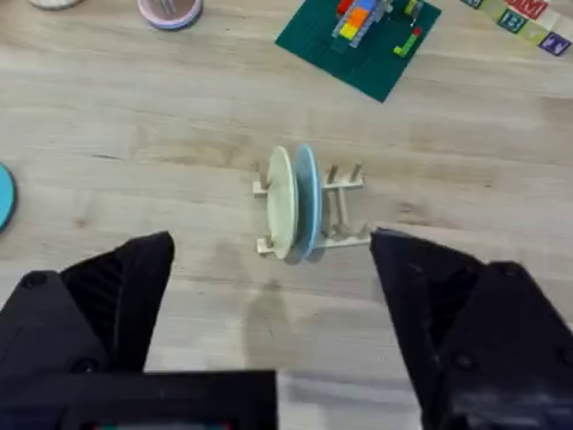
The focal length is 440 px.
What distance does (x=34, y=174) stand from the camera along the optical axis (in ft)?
1.67

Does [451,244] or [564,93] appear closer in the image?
[451,244]

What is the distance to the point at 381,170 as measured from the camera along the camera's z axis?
52.5cm

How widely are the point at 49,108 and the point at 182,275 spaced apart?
10.75 inches

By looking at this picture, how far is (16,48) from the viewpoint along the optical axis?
1.807ft

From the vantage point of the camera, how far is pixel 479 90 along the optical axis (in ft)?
1.82

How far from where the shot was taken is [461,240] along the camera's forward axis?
0.51m

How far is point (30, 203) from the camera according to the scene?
50.0 centimetres

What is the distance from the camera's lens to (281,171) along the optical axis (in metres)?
0.44

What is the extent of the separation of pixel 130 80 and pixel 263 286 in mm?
308

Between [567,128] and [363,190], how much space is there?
266mm

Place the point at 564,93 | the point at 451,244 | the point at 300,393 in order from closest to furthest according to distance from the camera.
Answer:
the point at 300,393 → the point at 451,244 → the point at 564,93

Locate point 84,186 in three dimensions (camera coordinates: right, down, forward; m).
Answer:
(-0.240, -0.033, 0.507)

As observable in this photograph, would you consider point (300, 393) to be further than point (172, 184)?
No

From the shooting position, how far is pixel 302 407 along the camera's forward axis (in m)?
0.46

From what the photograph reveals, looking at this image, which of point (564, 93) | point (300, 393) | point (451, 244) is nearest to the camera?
point (300, 393)

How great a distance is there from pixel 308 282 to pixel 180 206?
0.563 feet

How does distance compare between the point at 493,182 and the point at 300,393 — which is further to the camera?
the point at 493,182

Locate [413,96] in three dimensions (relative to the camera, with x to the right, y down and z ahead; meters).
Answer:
(0.158, -0.149, 0.551)

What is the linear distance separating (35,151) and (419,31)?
50.6cm

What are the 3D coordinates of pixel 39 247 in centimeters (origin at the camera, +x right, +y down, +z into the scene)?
(-28.1, 3.7, 48.8)

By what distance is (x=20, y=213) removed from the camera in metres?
0.50

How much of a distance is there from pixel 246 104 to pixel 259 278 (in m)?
0.22
